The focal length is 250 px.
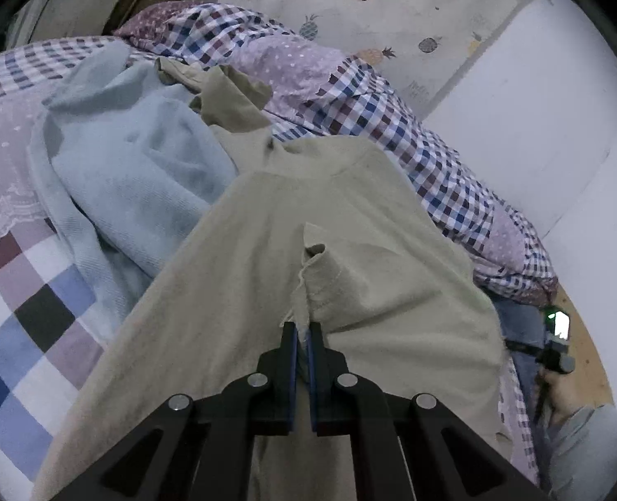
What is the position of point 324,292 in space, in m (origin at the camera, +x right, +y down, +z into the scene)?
(0.008, 0.022, 0.130)

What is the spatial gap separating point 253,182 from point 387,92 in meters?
0.699

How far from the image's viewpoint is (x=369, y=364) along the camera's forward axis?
127 mm

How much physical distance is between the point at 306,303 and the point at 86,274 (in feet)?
0.361

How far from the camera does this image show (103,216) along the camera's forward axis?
0.307 feet

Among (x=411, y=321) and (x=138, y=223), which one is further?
(x=411, y=321)

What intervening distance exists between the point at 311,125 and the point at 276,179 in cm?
43.2

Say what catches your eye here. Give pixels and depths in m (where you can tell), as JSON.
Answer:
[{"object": "checked bed", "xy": [35, 309]}, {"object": "khaki shirt", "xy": [263, 247], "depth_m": 0.130}, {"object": "blue towel", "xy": [139, 178], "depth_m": 0.113}]

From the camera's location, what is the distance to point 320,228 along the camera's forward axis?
161mm

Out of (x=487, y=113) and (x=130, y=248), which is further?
(x=487, y=113)

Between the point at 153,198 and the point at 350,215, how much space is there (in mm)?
138

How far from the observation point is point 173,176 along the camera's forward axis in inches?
5.37

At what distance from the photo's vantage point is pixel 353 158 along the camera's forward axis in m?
0.237

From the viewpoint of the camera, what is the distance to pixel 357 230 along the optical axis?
18.8 cm

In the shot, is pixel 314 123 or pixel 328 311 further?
pixel 314 123

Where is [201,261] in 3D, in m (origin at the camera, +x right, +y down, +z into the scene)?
(-0.046, 0.004, 0.104)

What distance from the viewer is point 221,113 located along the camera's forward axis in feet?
0.633

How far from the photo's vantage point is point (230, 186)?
140mm
